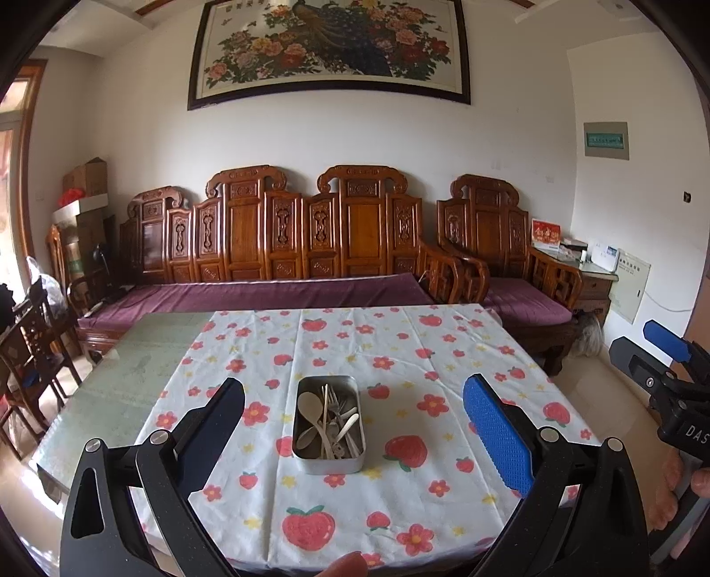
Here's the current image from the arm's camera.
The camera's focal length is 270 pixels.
Query: Depth-wise, how much farther is point (426, 175) than the rectangular metal tin at pixel (329, 462)?
Result: I'd say 1.130 metres.
Query: How far away from the viewer does point (308, 247) sit?
Result: I'd estimate 1.530 metres.
Query: What's the range from the camera to the strawberry-print tablecloth at pixel (400, 355)?
Result: Around 0.718 metres.
Query: Going by depth from the camera, is point (446, 323) the nearer one relative to point (240, 445)? Answer yes or no.
Result: No
